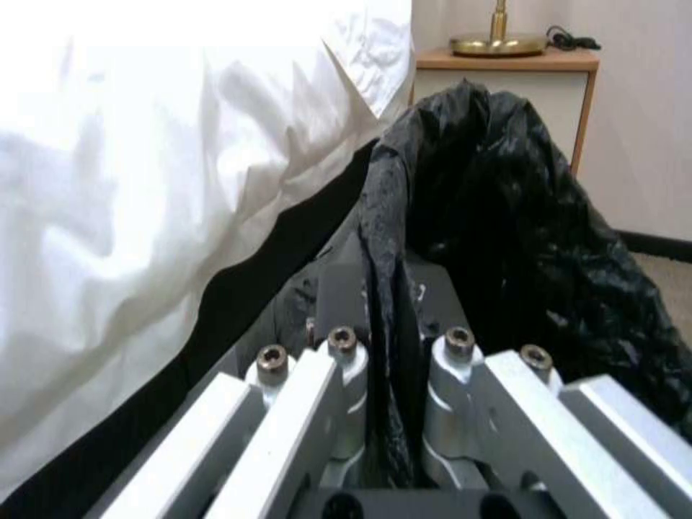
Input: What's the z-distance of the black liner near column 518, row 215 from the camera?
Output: 22.9 cm
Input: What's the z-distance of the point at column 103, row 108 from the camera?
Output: 27.2 cm
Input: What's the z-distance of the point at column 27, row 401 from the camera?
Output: 23.7 cm
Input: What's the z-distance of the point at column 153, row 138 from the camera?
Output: 30.0 cm
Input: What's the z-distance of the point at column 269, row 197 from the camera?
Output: 44.3 cm
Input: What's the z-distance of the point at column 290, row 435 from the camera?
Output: 6.6 cm
